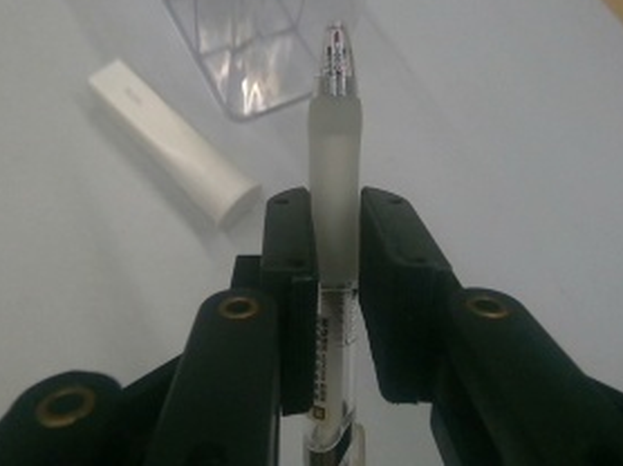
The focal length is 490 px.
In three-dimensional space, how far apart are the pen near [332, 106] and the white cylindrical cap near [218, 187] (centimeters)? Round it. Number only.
12
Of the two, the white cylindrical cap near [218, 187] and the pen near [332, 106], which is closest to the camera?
pen
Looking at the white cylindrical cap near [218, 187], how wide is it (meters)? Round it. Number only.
0.02
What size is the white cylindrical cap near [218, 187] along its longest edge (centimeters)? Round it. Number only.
9
